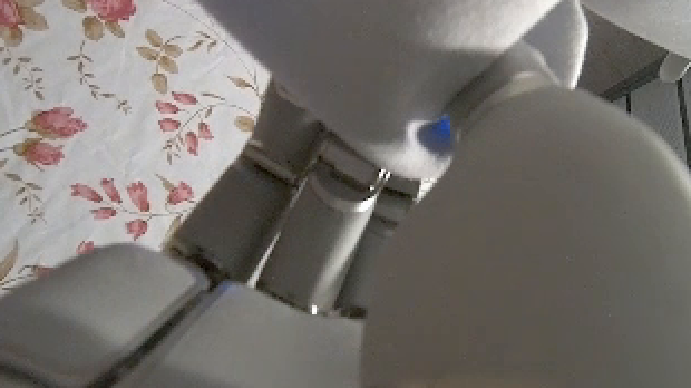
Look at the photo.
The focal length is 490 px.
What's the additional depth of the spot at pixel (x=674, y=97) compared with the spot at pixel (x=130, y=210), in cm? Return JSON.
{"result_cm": 128.9}
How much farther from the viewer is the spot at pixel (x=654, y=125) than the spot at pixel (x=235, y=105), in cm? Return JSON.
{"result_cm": 116.7}
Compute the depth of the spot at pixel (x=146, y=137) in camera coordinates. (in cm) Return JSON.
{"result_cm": 51.3}
